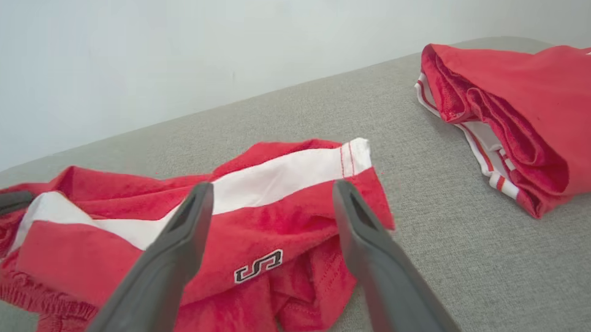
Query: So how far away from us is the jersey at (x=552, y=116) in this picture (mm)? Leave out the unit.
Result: 196
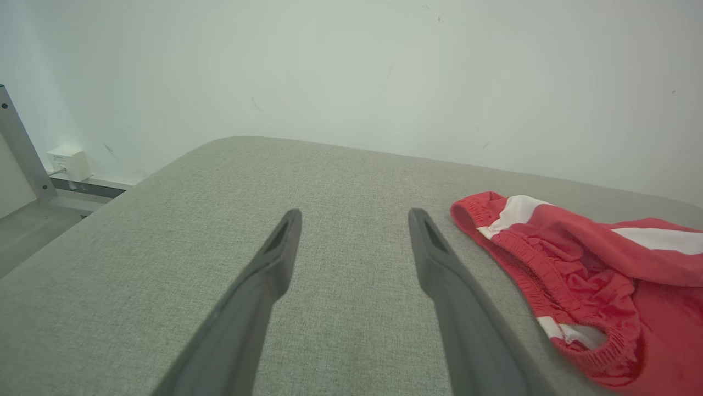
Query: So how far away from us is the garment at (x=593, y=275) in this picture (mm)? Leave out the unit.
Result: 232
